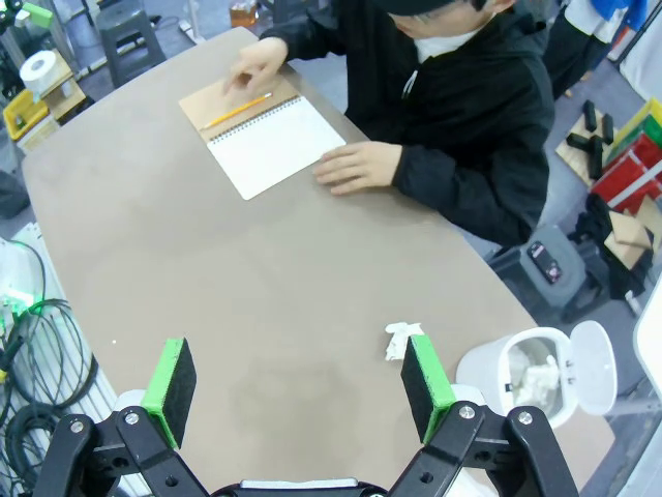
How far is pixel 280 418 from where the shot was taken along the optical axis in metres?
0.49

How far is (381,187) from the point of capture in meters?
0.62

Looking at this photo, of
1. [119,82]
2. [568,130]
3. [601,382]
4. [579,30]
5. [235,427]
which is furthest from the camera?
[568,130]

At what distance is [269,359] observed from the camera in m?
0.51

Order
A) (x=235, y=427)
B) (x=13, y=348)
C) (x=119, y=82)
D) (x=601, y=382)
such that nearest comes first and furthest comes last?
1. (x=601, y=382)
2. (x=235, y=427)
3. (x=13, y=348)
4. (x=119, y=82)

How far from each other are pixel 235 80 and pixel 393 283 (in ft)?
1.47

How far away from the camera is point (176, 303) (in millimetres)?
528

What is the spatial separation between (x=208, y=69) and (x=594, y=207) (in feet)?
4.57

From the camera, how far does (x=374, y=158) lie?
0.57 m

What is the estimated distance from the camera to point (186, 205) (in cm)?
58.4

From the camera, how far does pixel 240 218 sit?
0.58 meters

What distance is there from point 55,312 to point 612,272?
5.626 ft

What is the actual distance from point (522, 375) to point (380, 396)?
0.20 meters

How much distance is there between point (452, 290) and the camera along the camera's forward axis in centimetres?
57.2

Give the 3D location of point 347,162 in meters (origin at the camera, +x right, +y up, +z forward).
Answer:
(0.024, 0.150, 0.576)

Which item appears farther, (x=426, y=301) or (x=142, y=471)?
(x=426, y=301)

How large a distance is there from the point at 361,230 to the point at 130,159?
437 mm

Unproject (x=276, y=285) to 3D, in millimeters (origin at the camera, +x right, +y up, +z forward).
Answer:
(-81, -41, 552)

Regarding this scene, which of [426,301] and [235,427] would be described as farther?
[426,301]

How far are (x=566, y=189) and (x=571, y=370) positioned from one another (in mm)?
1782

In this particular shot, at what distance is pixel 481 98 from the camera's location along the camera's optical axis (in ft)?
1.70

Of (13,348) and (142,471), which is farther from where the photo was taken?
(13,348)

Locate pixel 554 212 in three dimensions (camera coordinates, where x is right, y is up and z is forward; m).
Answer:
(1.176, 0.236, 1.729)
